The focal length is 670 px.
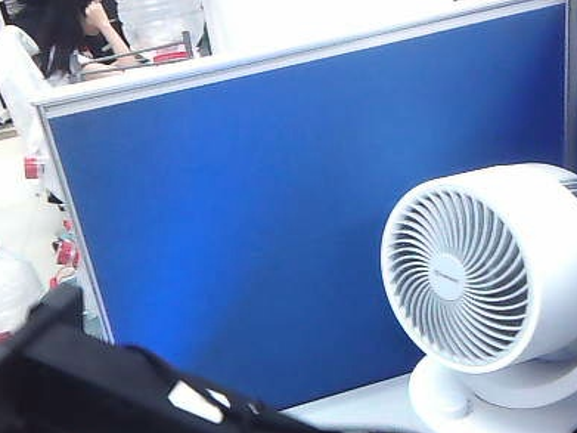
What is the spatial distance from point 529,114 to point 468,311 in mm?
271

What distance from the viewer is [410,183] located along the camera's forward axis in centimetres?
78.8

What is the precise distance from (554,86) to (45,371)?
2.205 ft

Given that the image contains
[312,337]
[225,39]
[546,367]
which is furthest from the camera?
[225,39]

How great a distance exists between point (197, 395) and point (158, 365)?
1.15 inches

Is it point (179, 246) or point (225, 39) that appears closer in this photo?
point (179, 246)

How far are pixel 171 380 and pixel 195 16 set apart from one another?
6.093 feet

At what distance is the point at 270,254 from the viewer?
0.77 meters

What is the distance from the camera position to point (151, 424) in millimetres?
317

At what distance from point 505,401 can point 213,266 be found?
1.122 feet

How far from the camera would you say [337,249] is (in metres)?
0.79

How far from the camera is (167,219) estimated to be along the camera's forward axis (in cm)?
72.5

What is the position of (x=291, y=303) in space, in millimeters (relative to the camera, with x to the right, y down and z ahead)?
(3, 103, 797)

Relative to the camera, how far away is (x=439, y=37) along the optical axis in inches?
29.19

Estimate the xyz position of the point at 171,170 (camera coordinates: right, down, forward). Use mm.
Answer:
(-124, -49, 709)

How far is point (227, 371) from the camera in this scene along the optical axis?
2.630 ft

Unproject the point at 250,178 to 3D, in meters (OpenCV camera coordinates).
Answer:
(-0.042, -0.042, 0.736)

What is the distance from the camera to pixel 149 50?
2027 mm

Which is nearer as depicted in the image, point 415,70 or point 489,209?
point 489,209

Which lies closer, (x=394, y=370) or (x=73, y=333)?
(x=73, y=333)

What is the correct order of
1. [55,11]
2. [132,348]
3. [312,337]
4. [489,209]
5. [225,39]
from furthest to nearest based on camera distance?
[55,11], [225,39], [312,337], [489,209], [132,348]

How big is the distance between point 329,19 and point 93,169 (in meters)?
1.49

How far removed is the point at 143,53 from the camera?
2.04 m
